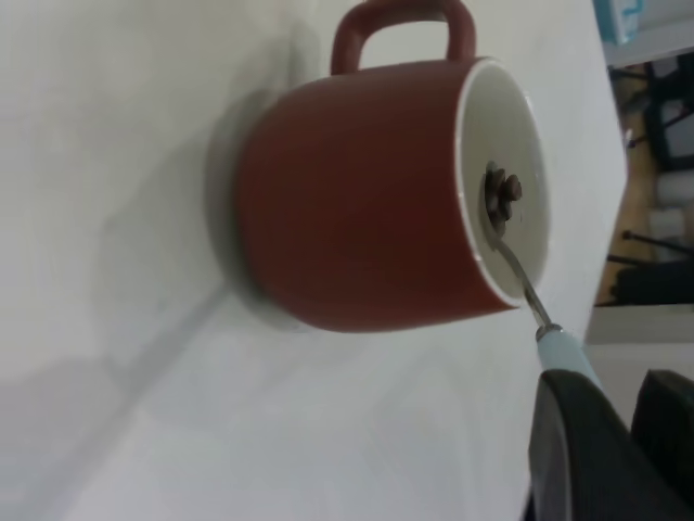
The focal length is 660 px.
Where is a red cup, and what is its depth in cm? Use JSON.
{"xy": [362, 167], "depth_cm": 19.9}
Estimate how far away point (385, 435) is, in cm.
31.8
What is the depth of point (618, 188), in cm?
76.6
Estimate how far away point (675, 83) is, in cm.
335.7
